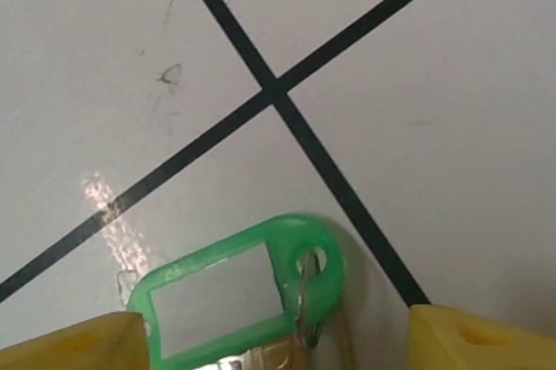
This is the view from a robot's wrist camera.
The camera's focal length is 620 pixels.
[request] Going straight, would the gripper come within 0.01 m of the keys? Return JSON.
[reply] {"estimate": false}
[request] camera frame: the location of the green tag seen at x=233, y=300 relative to the keys seen at x=294, y=366, as left/right, up/down, forward/back distances? Answer in m. Use signs: + is right and down and forward. Return JSON.
[reply] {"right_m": -0.012, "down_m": -0.010, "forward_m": 0.009}
